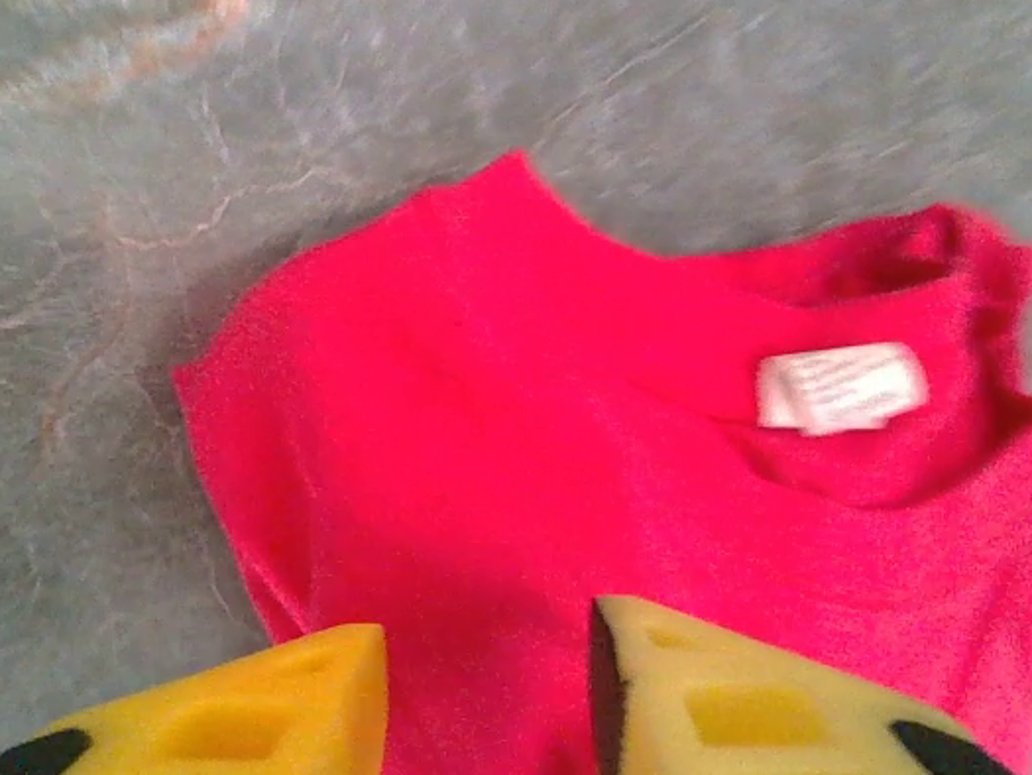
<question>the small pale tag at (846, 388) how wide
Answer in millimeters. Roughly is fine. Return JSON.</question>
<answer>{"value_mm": 18}</answer>
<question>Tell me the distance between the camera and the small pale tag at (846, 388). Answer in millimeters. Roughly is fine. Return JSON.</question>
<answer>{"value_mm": 172}</answer>
